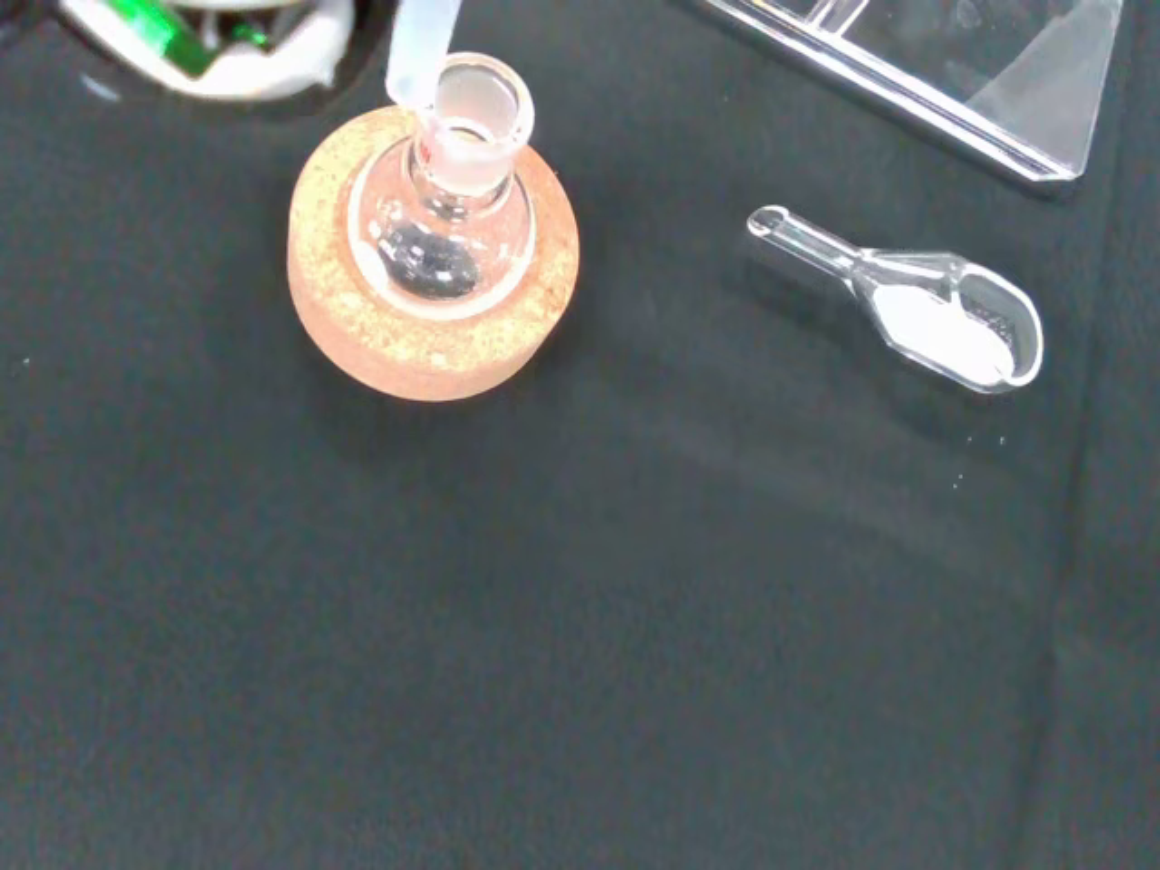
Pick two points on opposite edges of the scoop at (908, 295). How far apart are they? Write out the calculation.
True size ≈ 10.8 cm
Edge pixels: (749, 220), (1042, 359)
Size in pixels = √((1042 − 749)² + (359 − 220)²) = 324 px
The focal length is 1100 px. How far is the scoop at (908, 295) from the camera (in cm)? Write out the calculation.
Distance from the camera = focal length × true size ÷ size in pixels = 1100 × 10.8 ÷ 324 = 36.7 cm
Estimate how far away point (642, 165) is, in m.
0.360
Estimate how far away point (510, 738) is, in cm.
30.1
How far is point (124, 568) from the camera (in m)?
0.284
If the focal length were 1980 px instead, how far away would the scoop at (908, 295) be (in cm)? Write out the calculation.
Distance from the camera = focal length × true size ÷ size in pixels = 1980 × 10.8 ÷ 324 = 66.0 cm
